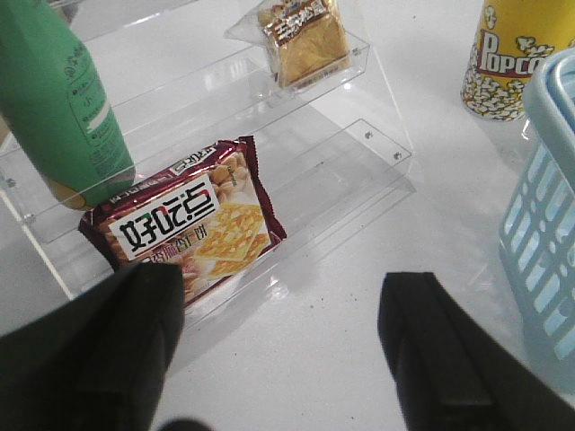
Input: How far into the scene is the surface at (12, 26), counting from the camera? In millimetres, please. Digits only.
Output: 241
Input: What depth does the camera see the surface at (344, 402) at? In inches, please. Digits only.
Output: 13.7
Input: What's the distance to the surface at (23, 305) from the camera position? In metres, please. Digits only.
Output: 0.403
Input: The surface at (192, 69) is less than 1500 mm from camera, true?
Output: Yep.
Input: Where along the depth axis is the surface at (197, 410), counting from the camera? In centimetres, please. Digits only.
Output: 34.5
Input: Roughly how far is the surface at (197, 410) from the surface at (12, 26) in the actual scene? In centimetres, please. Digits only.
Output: 29.1
